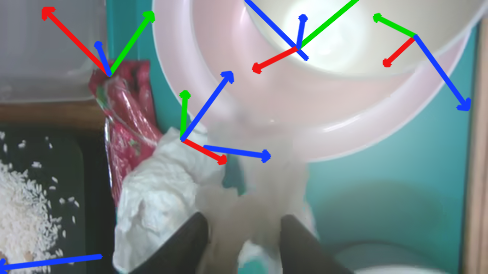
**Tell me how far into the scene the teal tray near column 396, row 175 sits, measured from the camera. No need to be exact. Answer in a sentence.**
Looking through the camera, the teal tray near column 396, row 175 is about 16cm away.

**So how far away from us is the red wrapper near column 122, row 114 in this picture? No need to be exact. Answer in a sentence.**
Measured from the camera, the red wrapper near column 122, row 114 is 17cm away.

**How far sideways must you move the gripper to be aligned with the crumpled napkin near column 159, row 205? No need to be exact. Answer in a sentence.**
Lining my fingers up with the crumpled napkin near column 159, row 205 takes a sideways move of 5cm to the left.

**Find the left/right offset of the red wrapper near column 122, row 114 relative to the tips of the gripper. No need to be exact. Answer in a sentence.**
With respect to the gripper tips, the lateral displacement of the red wrapper near column 122, row 114 is 8cm to the left.

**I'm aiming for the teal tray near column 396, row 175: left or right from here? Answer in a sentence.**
From the hand's current position, the teal tray near column 396, row 175 is to the right.

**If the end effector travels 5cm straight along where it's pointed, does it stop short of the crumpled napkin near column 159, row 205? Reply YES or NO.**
NO

